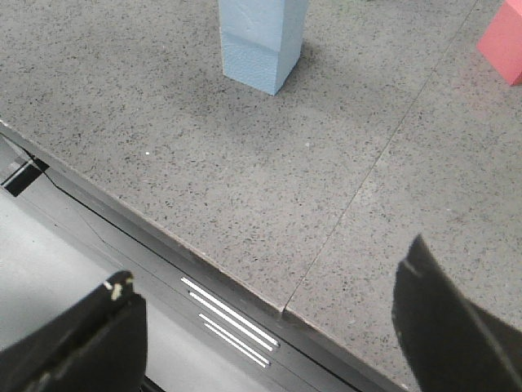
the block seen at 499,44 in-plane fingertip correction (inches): right by 9.5, up by 2.4
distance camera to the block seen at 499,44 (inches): 16.4
